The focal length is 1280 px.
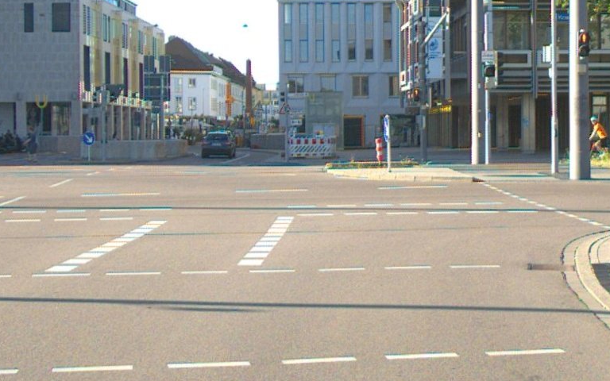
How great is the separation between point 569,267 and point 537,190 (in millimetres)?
12400

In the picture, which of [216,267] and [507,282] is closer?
[507,282]

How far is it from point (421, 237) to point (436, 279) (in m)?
4.16

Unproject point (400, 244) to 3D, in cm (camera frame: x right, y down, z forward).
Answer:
(116, 62, 1560)

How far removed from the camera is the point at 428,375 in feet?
25.3

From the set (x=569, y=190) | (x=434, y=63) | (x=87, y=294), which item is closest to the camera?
(x=87, y=294)

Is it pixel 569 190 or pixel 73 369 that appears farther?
pixel 569 190

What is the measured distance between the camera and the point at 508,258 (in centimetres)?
1404

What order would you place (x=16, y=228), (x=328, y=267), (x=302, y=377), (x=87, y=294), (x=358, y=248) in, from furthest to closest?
(x=16, y=228) > (x=358, y=248) > (x=328, y=267) > (x=87, y=294) > (x=302, y=377)

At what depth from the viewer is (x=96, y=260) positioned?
1423 centimetres

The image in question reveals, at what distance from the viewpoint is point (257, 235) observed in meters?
17.3

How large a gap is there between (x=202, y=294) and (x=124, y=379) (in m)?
3.76

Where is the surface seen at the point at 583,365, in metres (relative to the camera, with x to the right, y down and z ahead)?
(1.75, 1.05, 7.99)

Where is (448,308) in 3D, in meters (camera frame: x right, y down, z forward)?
(1.16, 0.91, 10.38)

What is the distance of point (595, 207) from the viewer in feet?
71.0

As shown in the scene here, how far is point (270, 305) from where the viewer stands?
10.6 metres

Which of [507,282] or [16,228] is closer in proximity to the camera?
[507,282]

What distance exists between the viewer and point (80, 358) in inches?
331

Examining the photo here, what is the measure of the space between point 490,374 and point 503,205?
1466 centimetres

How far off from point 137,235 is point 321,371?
31.9 feet

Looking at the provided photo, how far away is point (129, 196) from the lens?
25.4m

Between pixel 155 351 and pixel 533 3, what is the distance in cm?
5824

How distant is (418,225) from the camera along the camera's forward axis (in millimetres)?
18683
